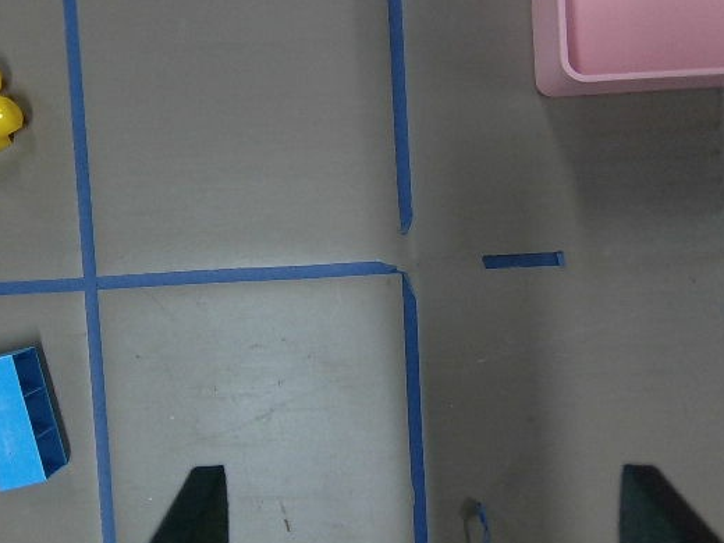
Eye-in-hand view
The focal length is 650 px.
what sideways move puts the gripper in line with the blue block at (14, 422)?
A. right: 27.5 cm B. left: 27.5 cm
B.
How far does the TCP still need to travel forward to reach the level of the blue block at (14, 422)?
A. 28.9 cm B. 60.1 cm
A.
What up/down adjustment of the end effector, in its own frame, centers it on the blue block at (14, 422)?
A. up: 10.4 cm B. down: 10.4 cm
B.
